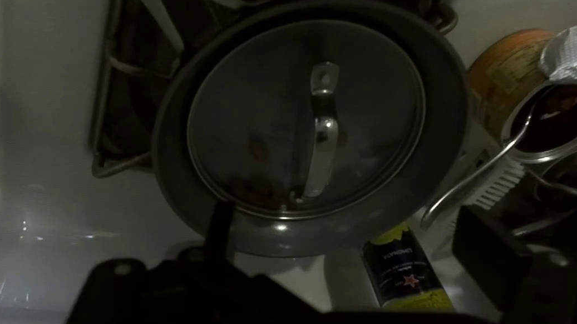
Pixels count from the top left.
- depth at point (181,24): 0.200 m
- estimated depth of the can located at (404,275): 0.384 m
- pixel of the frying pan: (445,114)
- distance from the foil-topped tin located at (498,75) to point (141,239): 0.336 m
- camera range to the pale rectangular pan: no pale rectangular pan in this image
